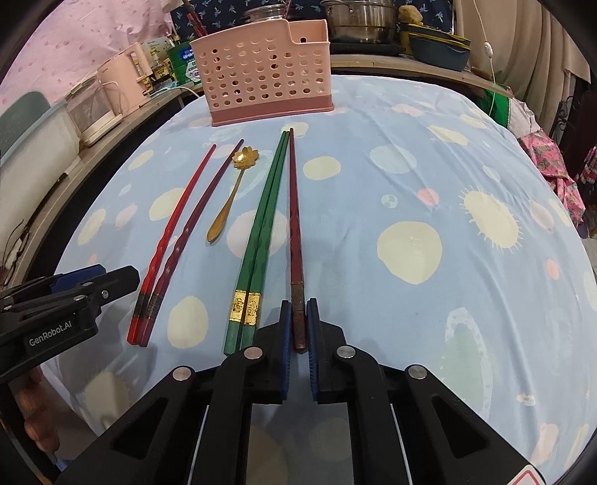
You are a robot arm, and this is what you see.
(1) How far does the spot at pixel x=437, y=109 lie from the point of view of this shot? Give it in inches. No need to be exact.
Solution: 11 in.
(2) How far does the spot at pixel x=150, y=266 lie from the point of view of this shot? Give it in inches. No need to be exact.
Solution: 6 in.
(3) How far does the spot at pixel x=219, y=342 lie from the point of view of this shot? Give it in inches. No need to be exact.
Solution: 5 in.
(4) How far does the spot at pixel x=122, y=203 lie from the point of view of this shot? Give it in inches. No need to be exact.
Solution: 9 in.
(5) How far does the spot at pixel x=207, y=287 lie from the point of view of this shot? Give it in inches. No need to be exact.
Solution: 6 in.
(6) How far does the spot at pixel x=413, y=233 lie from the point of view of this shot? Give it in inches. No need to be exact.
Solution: 6 in.
